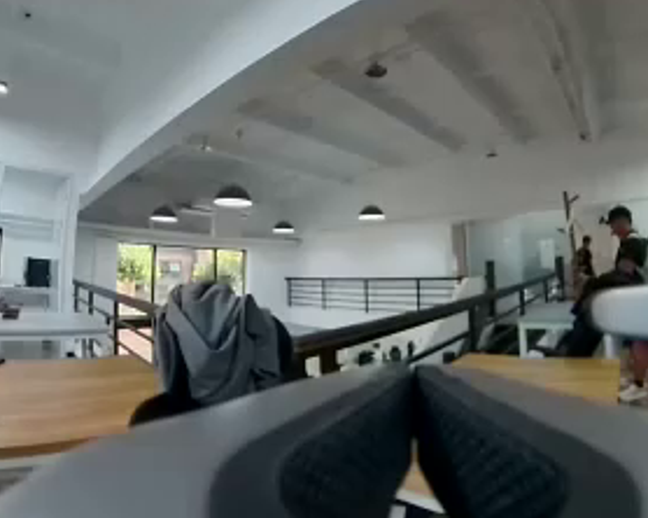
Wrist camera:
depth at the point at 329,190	8.2 m
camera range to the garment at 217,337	0.7 m
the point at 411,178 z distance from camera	7.0 m
